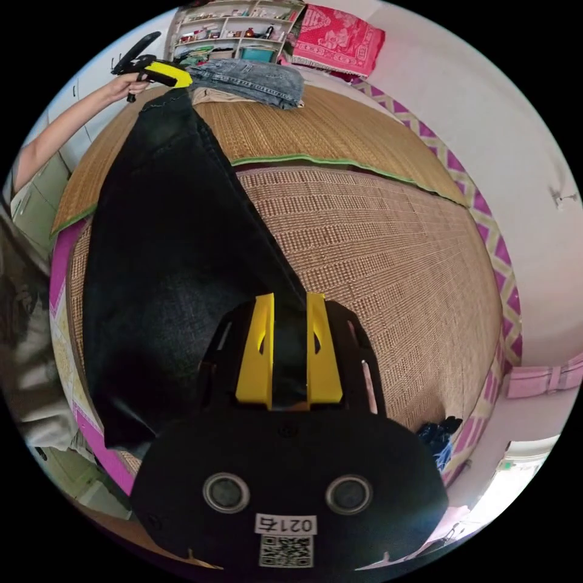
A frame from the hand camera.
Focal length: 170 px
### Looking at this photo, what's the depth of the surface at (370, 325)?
Around 29.6 centimeters.

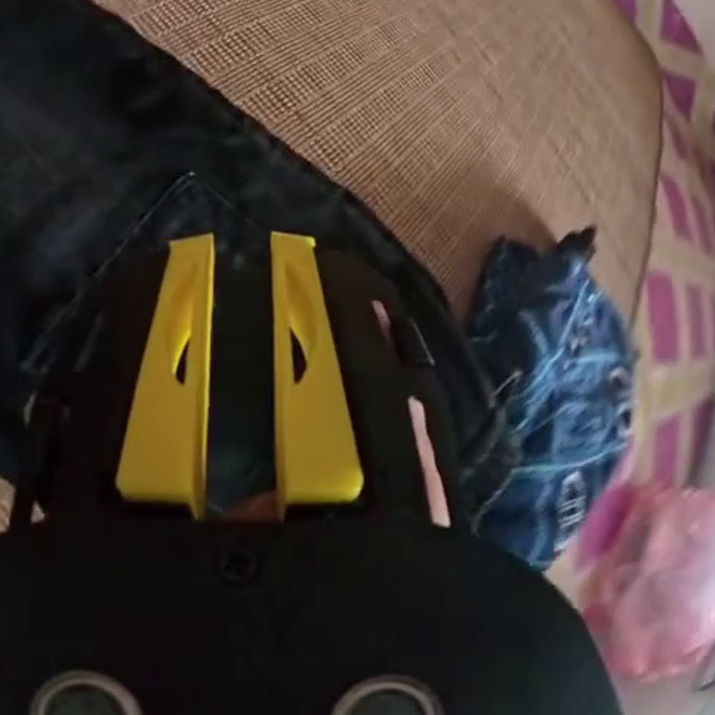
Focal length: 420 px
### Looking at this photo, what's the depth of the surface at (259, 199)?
Around 32.0 centimeters.

